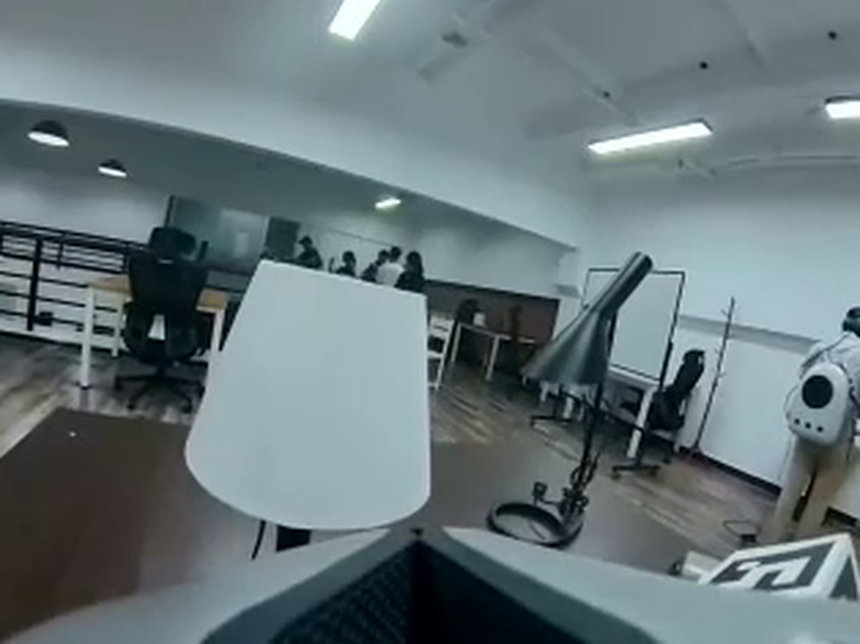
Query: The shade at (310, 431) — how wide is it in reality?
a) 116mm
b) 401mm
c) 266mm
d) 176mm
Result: d)
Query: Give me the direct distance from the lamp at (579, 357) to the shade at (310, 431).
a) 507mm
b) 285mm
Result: a)
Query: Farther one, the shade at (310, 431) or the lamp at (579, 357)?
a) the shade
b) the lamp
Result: b)
